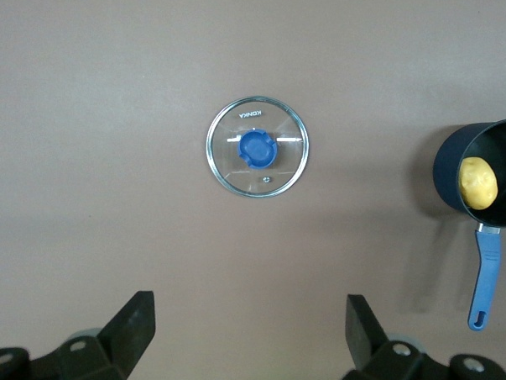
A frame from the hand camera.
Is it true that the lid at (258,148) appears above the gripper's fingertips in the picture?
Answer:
Yes.
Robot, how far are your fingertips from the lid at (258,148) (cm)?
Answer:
About 36.4cm.
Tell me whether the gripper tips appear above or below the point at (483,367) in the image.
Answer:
Above.
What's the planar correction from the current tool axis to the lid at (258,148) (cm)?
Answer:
Left by 1.1cm, then up by 9.5cm.
